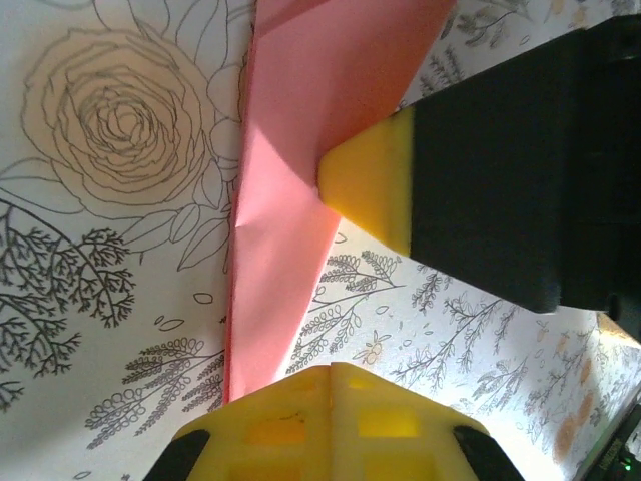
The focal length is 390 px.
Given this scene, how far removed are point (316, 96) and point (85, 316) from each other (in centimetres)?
8.4

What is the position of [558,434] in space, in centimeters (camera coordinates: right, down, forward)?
(17.7, 14.6, 29.1)

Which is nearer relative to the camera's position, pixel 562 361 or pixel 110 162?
pixel 110 162

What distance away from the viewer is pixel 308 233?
0.121 meters

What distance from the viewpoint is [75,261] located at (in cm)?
8.5

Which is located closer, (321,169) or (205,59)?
(205,59)

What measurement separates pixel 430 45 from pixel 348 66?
4.3 cm

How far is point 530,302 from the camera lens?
3.39 inches

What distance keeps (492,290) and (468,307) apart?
0.104 metres

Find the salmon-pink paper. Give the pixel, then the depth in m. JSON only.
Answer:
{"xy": [285, 190], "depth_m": 0.113}

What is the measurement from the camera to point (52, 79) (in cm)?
7.8

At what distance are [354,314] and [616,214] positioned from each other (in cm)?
8.3

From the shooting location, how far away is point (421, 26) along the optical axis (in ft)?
0.456

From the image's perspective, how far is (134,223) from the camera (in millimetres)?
91

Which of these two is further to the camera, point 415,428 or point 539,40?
point 539,40

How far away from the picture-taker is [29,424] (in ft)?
0.276

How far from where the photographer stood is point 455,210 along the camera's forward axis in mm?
88

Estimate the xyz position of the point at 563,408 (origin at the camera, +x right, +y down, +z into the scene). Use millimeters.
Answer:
(180, 126, 290)
